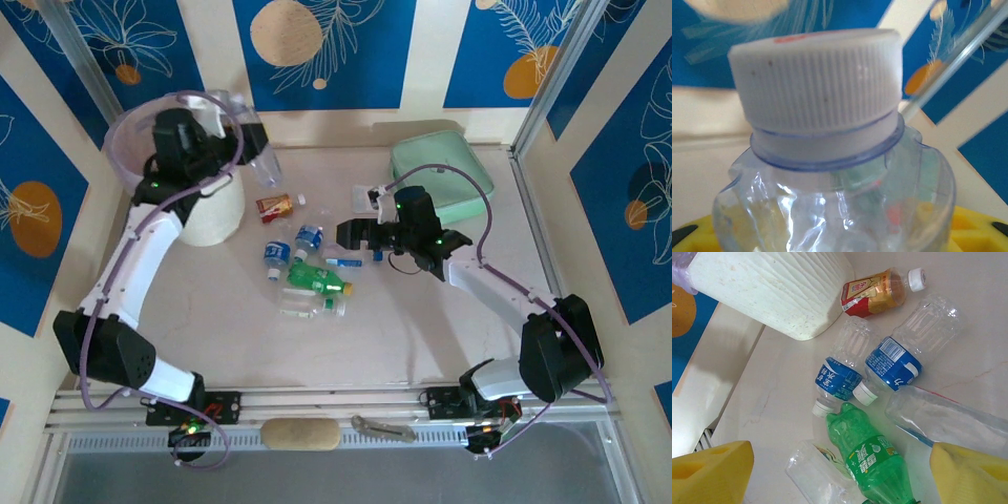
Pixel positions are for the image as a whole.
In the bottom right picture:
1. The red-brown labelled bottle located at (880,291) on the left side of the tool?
No
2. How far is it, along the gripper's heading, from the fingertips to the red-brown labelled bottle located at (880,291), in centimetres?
26.1 centimetres
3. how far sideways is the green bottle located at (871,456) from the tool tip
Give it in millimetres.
Right: 33 millimetres
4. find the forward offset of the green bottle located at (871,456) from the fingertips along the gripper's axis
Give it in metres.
0.092 metres
